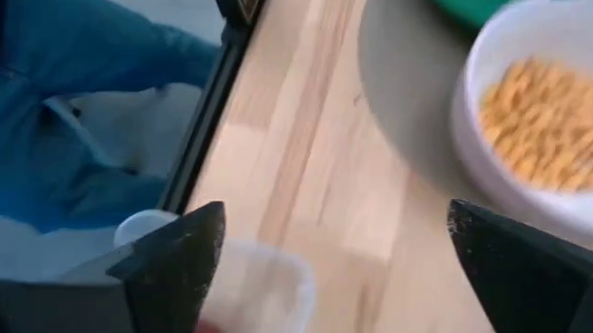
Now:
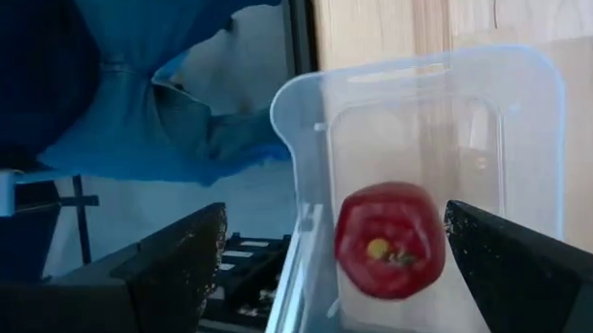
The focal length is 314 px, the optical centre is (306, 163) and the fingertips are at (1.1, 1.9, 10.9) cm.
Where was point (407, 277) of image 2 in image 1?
out of view
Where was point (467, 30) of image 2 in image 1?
[303, 214]
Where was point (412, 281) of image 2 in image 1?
out of view
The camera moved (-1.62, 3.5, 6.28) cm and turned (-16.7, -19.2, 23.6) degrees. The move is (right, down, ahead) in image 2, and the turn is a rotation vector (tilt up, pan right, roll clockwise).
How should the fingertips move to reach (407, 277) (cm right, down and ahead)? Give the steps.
Match in image 1: out of view, so can't triangulate
Depth ≈ 16.4 cm
Right of the camera = (x − centre x) × depth / focal length = (407 − 306) × 16.4 / 314 = 5.3 cm
Down from the camera = (y − centre y) × depth / focal length = (277 − 163) × 16.4 / 314 = 6.0 cm
From the fingertips = (right, down, depth) − fingertips = (5.3, 6.0, 16.4) − (1.1, 1.9, 10.9) = (4.2, 4.1, 5.5) cm
Between the fingers? no
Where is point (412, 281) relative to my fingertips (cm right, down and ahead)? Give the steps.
Match in image 1: out of view, so can't triangulate
Depth ≈ 16.4 cm
Right of the camera = (x − centre x) × depth / focal length = (412 − 306) × 16.4 / 314 = 5.5 cm
Down from the camera = (y − centre y) × depth / focal length = (281 − 163) × 16.4 / 314 = 6.2 cm
From the fingertips = (right, down, depth) − fingertips = (5.5, 6.2, 16.4) − (1.1, 1.9, 10.9) = (4.4, 4.3, 5.5) cm
Between the fingers? no
